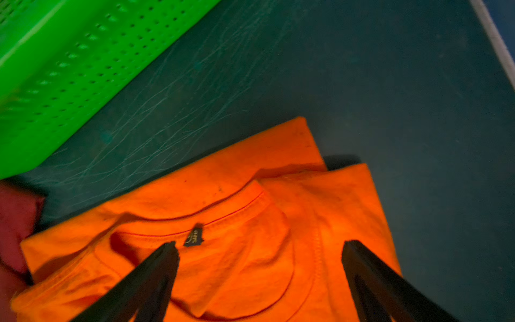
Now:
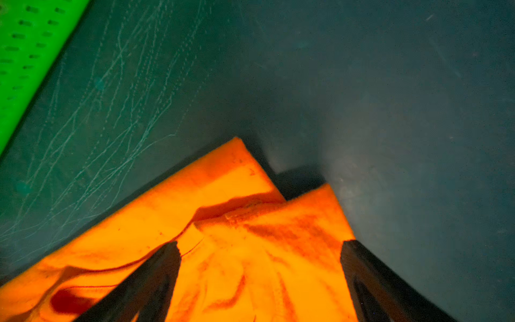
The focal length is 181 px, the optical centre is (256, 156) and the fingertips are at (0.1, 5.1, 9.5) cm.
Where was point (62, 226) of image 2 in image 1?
[128, 176]
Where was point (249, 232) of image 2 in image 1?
[302, 189]
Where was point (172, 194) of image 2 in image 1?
[239, 155]
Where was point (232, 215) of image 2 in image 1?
[289, 176]
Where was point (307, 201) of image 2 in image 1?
[350, 172]
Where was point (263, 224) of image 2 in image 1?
[314, 185]
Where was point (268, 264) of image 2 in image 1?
[312, 222]
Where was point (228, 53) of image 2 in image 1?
[299, 58]
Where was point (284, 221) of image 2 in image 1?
[331, 185]
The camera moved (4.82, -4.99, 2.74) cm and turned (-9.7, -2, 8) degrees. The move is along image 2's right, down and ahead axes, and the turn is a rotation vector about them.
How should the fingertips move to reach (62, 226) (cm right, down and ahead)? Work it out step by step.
Match in image 1: (128, 176)
Lens distortion: small
Corrected for the turn = (128, 176) rotated by (9.7, 2, -8) degrees = (140, 162)
Shift in x = 140 - 62 = 78 px
Pixels from centre = 140 - 256 = -116 px
Depth = (focal length · move right - pixels from centre · move ahead) / shift = (181 · 4.82 - (-116) · 2.74) / 78 = (872.42 - (-317.84)) / 78 = 1190.26 / 78 = 15.3 cm
Right of the camera ≈ -16.5 cm
Down from the camera ≈ 5.6 cm
From the fingertips = (right, down, depth) - fingertips = (-16.5, 5.6, 15.3) - (0.1, 5.1, 9.5) = (-16.6, 0.5, 5.8) cm
Between the fingers? no
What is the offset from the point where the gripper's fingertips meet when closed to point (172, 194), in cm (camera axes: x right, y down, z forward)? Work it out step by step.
Match in image 1: (239, 155)
Lens distortion: small
Corrected for the turn = (239, 155) rotated by (9.7, 2, -8) degrees = (243, 126)
Shift in x = 243 - 172 = 71 px
Pixels from centre = 243 - 256 = -13 px
Depth = (focal length · move right - pixels from centre · move ahead) / shift = (181 · 4.82 - (-13) · 2.74) / 71 = (872.42 - (-35.62)) / 71 = 908.04 / 71 = 12.8 cm
Right of the camera ≈ -6.0 cm
Down from the camera ≈ 2.5 cm
From the fingertips = (right, down, depth) - fingertips = (-6.0, 2.5, 12.8) - (0.1, 5.1, 9.5) = (-6.1, -2.6, 3.3) cm
Between the fingers? no
